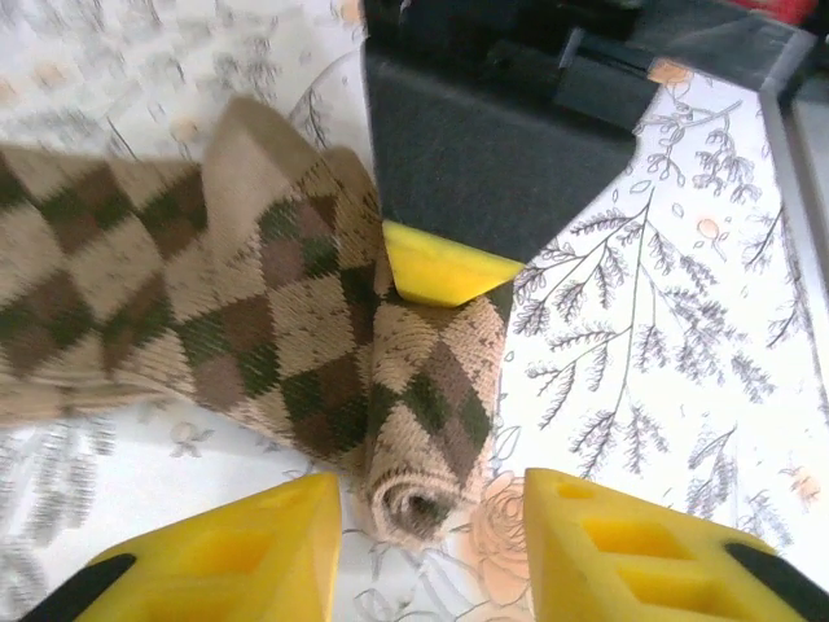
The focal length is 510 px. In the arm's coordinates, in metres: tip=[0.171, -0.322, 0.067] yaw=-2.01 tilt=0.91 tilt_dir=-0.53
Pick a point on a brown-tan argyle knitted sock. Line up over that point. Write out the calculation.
Brown-tan argyle knitted sock: pixel (226, 285)
Going straight down, the gripper lands at: (419, 503)
Gap right in the image ≈ -0.050 m
Gap up in the image ≈ 0.055 m
Image right, in the arm's axes = (cos(yaw), sin(yaw)) = (cos(-2.01), sin(-2.01)) = (-0.425, -0.905)
Image up, in the arm's axes = (-sin(yaw), cos(yaw)) = (0.905, -0.425)
Move = gap right * image right + gap up * image up = -0.050 * (-0.425, -0.905) + 0.055 * (0.905, -0.425) = (0.071, 0.022) m
Goal = tip + move = (0.171, -0.322) + (0.071, 0.022) = (0.242, -0.300) m
Distance to move = sqrt(0.071^2 + 0.022^2) = 0.074 m
Lined up before the move (within 0.02 m)? 0.074 >= 0.02, so no
